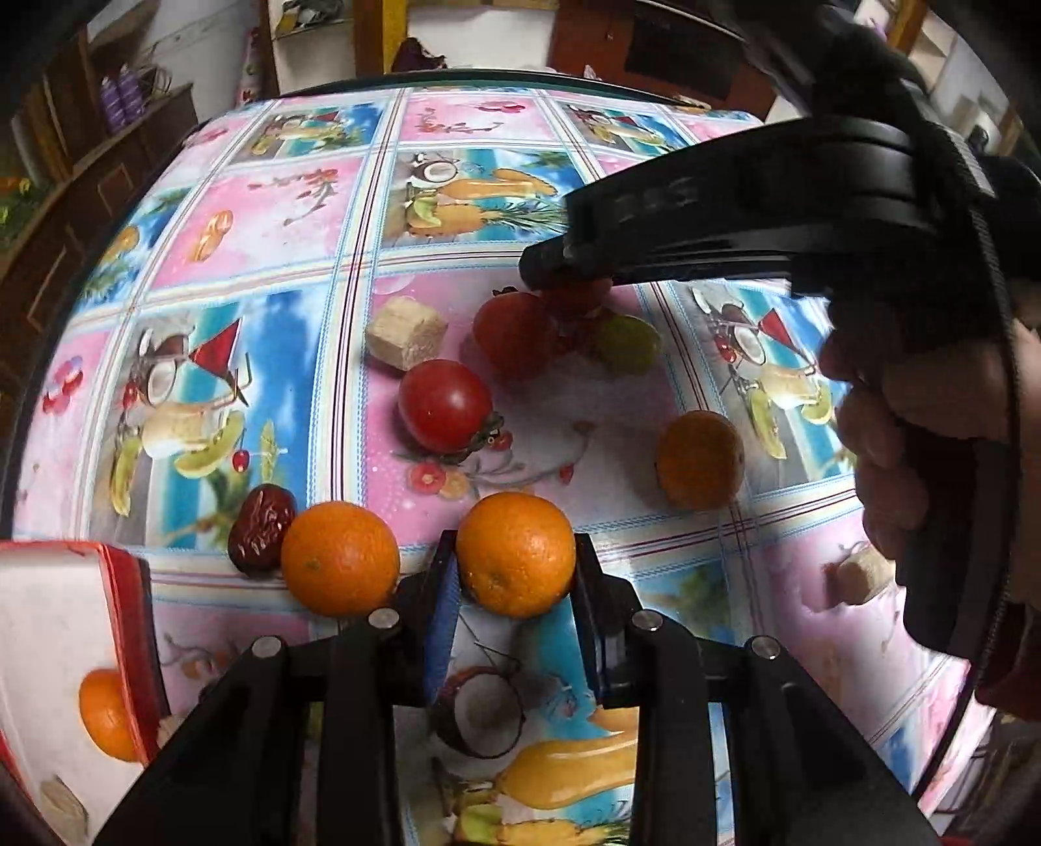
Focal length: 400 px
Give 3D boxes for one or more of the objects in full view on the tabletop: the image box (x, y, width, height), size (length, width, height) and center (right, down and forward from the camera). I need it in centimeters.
- red tomato: [398, 359, 95, 96], [2.8, 2.3, 2.6], [-2.5, -0.2, 12.6] cm

